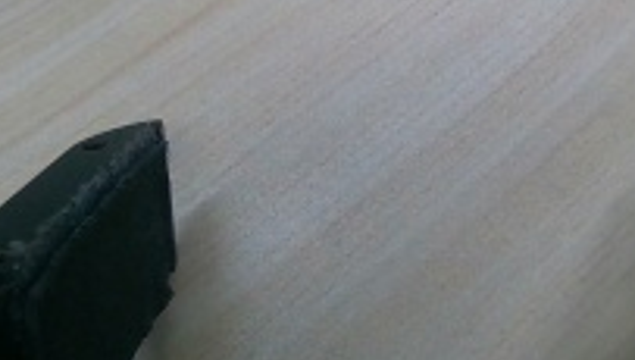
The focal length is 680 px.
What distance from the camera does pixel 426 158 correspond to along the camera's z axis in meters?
0.120

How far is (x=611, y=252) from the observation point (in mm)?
110

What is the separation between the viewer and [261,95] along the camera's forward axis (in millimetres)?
128

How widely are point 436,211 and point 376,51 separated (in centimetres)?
3.4

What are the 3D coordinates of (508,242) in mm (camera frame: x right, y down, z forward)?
(32, 10, 113)

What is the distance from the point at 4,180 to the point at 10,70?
0.031 m

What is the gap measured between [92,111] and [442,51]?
0.208ft

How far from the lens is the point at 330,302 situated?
11.3cm

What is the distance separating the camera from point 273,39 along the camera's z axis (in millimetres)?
132

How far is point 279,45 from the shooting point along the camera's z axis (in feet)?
0.431

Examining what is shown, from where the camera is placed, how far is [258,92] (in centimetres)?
12.8

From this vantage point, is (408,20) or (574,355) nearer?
(574,355)

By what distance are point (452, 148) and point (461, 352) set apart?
0.035 meters

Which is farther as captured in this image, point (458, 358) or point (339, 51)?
point (339, 51)

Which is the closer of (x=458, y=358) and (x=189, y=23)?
(x=458, y=358)

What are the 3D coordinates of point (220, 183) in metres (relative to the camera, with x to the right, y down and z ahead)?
(-0.016, 0.000, 0.118)

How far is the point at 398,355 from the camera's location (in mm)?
109

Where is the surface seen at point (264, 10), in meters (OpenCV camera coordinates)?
(-0.010, -0.034, 0.135)

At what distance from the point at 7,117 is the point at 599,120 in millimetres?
102

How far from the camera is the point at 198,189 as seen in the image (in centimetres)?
11.4

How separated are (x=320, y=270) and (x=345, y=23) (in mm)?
49
